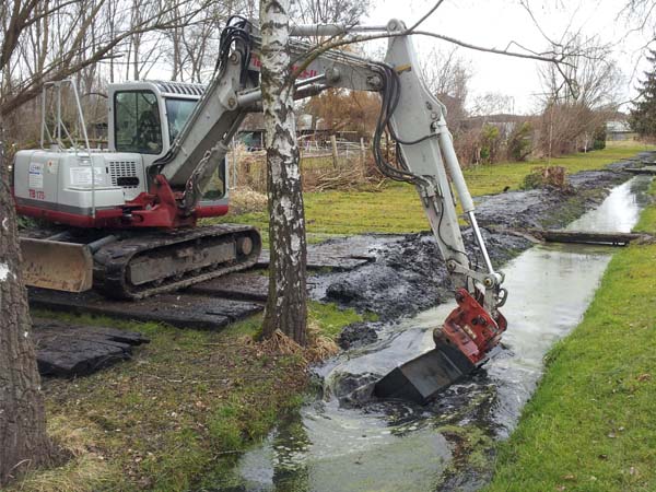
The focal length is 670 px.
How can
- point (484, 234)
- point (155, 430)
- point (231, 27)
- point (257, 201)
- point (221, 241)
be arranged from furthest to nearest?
point (257, 201) > point (484, 234) > point (221, 241) > point (231, 27) > point (155, 430)

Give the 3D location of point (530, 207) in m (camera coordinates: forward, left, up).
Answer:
(18.92, -5.69, 1.09)

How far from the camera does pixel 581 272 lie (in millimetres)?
11727

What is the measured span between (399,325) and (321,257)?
10.1 ft

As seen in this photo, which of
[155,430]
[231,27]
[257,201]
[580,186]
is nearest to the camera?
[155,430]

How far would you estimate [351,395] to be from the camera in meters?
6.13

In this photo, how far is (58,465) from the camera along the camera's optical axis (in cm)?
414

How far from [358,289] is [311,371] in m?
2.70

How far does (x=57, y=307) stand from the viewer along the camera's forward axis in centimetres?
821

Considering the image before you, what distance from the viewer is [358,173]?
85.2ft

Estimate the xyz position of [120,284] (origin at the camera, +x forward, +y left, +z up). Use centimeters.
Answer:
(801, 246, -46)

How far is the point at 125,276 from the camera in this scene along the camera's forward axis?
821 cm

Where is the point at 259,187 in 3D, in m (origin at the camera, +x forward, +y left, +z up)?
(20.89, 2.12, 1.81)

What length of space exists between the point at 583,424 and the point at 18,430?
3909 millimetres

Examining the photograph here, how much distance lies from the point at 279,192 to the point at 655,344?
3.83 metres

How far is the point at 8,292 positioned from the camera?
3.82 meters

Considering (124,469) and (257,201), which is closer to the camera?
(124,469)

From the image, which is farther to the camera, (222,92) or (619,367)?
(222,92)

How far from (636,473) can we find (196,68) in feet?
71.8

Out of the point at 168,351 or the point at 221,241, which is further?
the point at 221,241

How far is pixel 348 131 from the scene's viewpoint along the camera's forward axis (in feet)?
121

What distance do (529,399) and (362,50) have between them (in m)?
11.7

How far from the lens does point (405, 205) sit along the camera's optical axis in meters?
20.4
